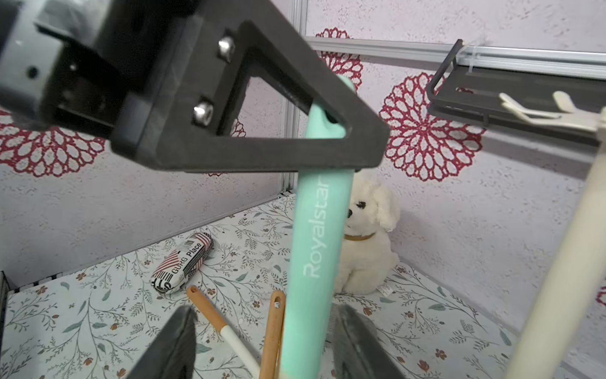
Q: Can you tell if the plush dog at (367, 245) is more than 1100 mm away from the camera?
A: No
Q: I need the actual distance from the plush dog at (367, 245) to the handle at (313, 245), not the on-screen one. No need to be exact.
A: 476 mm
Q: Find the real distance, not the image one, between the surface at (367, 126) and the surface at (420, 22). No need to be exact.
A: 579 mm
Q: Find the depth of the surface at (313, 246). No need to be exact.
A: 104 mm
